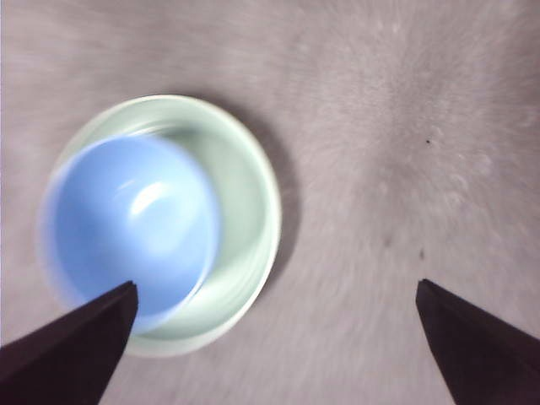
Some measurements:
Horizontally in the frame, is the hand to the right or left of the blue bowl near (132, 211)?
right
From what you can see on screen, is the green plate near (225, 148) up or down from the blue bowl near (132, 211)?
up
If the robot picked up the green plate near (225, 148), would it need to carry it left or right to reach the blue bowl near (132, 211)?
left
